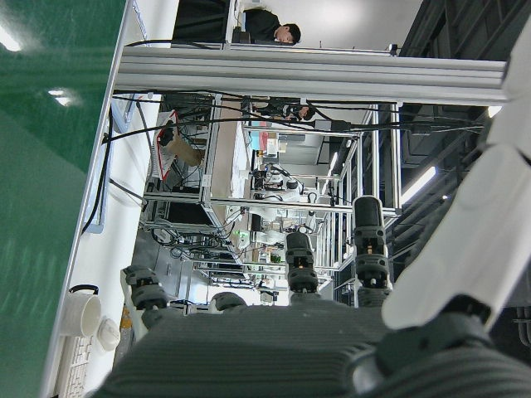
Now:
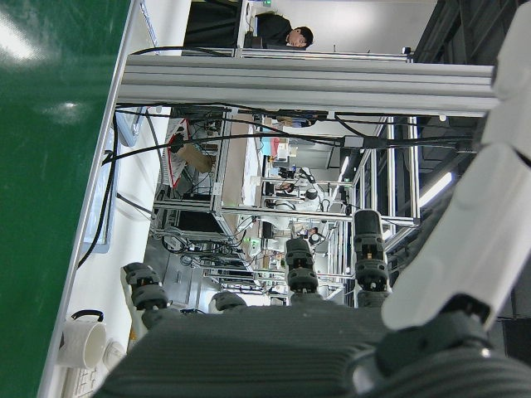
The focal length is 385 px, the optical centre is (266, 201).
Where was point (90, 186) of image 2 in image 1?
[95, 154]
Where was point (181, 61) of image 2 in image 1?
[172, 53]
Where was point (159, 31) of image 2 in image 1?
[149, 25]
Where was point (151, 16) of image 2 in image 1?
[141, 12]
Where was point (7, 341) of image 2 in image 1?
[34, 267]
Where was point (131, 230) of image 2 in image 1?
[123, 215]
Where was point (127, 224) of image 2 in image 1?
[119, 209]
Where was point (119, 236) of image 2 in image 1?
[112, 219]
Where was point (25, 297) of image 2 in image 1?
[47, 235]
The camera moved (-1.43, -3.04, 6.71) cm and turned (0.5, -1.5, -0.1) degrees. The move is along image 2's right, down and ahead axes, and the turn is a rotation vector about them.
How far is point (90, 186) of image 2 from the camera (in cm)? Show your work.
In image 1: (95, 154)
Lens distortion: small
Without the rotation = (95, 154) rotated by (-0.5, 1.5, 0.1) degrees = (107, 158)
Shift in y = 158 - 186 = -28 px
Pixels from centre = 158 - 201 = -43 px
Depth = (focal length * move down - pixels from centre * move ahead) / shift = (385 * (-3.04) - (-43) * 6.71) / (-28) = (-1170.4 - (-288.53)) / (-28) = -881.87 / (-28) = 31.5 cm
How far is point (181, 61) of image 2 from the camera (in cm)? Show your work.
In image 1: (172, 53)
Lens distortion: small
Without the rotation = (172, 53) rotated by (-0.5, 1.5, 0.1) degrees = (183, 58)
Shift in y = 58 - 61 = -3 px, too small to triangulate
Depth: about 50.7 cm
